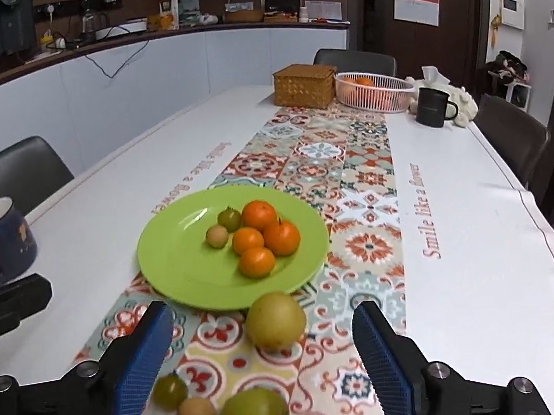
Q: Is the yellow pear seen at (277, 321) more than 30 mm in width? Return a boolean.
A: true
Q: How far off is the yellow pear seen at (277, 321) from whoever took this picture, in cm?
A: Approximately 24.2 cm.
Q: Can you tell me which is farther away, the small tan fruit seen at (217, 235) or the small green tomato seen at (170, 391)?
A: The small tan fruit is the farther one.
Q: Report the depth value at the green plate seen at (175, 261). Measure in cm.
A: Approximately 35.0 cm.
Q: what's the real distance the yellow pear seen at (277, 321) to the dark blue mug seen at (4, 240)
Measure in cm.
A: Around 34.4 cm.
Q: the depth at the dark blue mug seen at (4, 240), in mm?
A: That's 304 mm.
